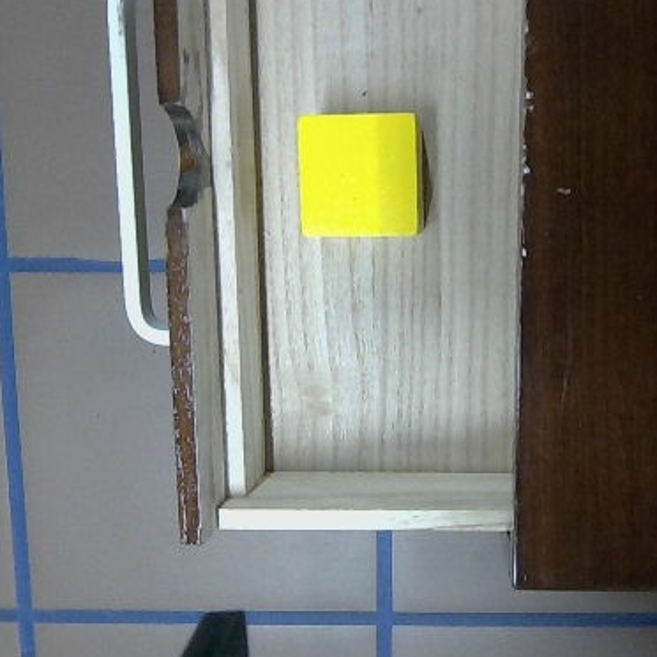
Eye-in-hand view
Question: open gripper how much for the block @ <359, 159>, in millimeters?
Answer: 50 mm

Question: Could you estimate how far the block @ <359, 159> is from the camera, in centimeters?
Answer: 33.6 cm

